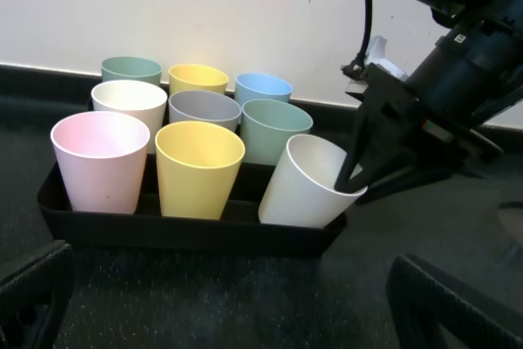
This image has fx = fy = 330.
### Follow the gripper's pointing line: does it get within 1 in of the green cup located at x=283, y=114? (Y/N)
N

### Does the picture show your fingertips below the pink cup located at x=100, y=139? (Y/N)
Y.

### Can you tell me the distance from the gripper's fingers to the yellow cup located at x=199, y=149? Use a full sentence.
The yellow cup located at x=199, y=149 lies roughly 8.4 in from the fingertips.

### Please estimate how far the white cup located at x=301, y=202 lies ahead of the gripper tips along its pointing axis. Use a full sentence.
To be level with the white cup located at x=301, y=202, the gripper must still advance 6.1 in.

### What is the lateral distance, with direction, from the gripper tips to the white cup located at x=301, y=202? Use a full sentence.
The left/right gap between the gripper fingers and the white cup located at x=301, y=202 measures 2.3 in right.

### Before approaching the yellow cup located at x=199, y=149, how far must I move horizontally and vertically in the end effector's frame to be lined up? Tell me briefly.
You'd move 1.1 in left and 1.9 in down.

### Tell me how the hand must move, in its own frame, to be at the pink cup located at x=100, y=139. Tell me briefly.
Go 4.5 in left, 1.4 in down and 7.6 in forward.

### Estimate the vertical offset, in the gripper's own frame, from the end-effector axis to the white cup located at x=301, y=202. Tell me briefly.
You'd move 2.7 in down.

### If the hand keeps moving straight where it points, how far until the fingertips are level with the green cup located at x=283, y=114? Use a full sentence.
Counting only the direction the gripper points, the green cup located at x=283, y=114 is ahead of the jaw tips by 11.6 in.

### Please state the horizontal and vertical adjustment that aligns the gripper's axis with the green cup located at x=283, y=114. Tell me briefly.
You'd move 2.4 in right and 1.6 in down.

